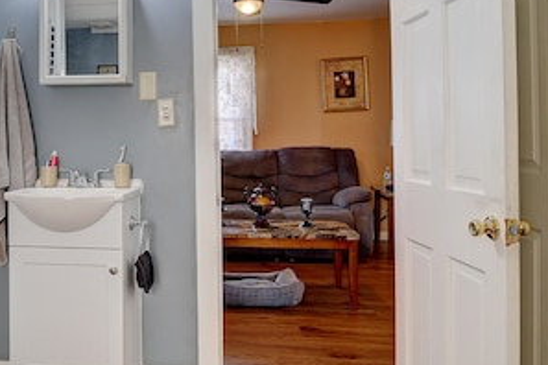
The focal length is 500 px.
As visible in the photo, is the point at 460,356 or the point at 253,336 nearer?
the point at 460,356

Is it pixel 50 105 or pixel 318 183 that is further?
pixel 318 183

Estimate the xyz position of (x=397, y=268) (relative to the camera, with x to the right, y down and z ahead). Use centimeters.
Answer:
(47, 34, 221)

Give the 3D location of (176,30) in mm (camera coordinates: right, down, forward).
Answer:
(-438, -676, 2111)

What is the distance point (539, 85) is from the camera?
66.2 inches

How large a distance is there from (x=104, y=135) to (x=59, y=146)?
0.22 meters

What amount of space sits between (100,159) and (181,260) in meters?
0.59

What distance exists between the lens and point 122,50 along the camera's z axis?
203 centimetres

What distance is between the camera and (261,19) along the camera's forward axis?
5307 millimetres

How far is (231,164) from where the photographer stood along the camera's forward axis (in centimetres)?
515

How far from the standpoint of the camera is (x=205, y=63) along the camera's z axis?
6.92ft

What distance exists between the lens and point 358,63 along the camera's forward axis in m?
5.63

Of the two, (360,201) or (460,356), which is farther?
(360,201)

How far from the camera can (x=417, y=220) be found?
1963mm

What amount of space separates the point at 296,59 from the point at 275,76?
0.94 feet

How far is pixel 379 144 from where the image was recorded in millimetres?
5699

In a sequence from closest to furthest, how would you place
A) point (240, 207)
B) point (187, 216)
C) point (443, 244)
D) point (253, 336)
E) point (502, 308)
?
point (502, 308) < point (443, 244) < point (187, 216) < point (253, 336) < point (240, 207)

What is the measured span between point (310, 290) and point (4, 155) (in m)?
2.48

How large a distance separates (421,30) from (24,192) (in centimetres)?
163

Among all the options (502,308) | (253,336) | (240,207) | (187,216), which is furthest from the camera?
(240,207)

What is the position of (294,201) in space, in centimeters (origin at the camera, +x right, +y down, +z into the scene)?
(15, 18, 519)

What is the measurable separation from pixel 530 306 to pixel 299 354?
4.07ft

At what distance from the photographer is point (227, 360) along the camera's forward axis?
2.58m
